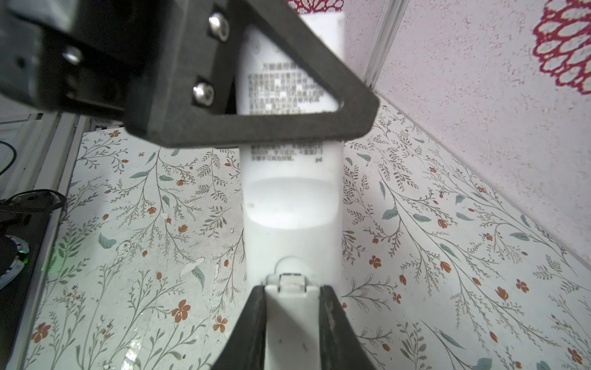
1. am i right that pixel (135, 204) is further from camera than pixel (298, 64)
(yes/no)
yes
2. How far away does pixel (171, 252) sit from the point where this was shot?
approx. 26.7 cm
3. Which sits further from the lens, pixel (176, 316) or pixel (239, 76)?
pixel (176, 316)
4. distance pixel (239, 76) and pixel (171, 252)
approx. 25.9 cm
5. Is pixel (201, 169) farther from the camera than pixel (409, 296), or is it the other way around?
pixel (201, 169)
